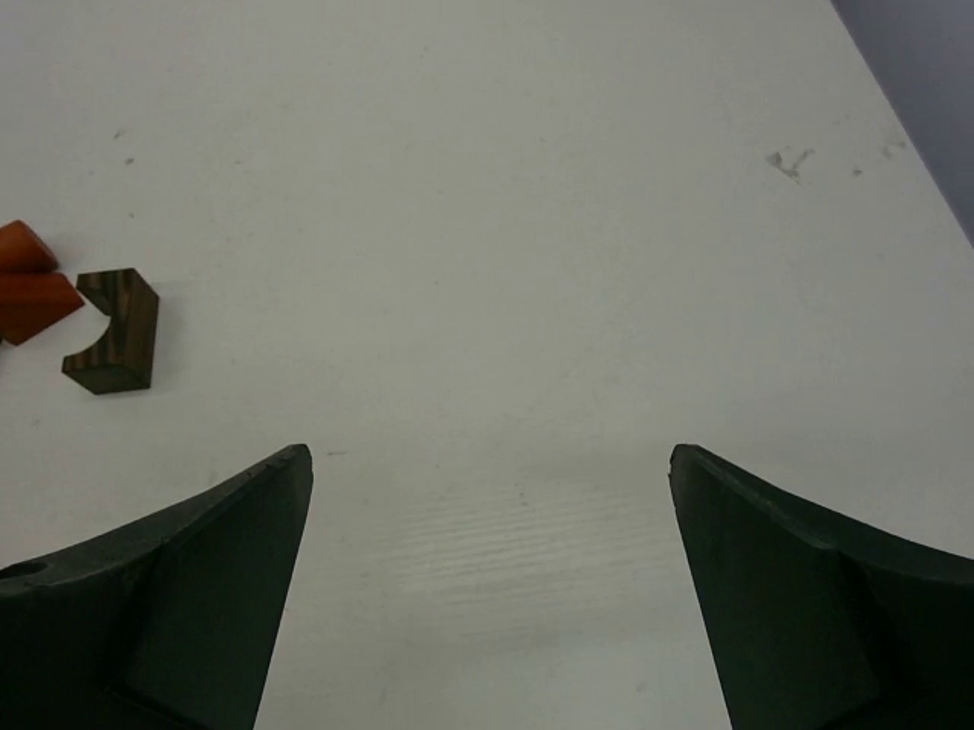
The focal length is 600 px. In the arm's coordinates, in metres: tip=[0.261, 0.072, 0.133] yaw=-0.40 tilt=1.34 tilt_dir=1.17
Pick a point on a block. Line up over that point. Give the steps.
Block: at (35, 300)
Where the gripper would land: (494, 552)
Error right in the picture ≈ -0.247 m
Error up in the picture ≈ 0.126 m
Picture right, in the arm's axes = (cos(yaw), sin(yaw)) = (cos(-0.40), sin(-0.40)) = (0.921, -0.389)
Picture up, in the arm's axes = (-sin(yaw), cos(yaw)) = (0.389, 0.921)
Move = error right × picture right + error up × picture up = -0.247 × (0.921, -0.389) + 0.126 × (0.389, 0.921) = (-0.178, 0.212) m
New position = tip + move = (0.261, 0.072) + (-0.178, 0.212) = (0.083, 0.284) m
Length of the move = √((-0.178)² + 0.212²) = 0.277 m
Lined up before moving (within 0.02 m)? 0.277 ≥ 0.02, so no
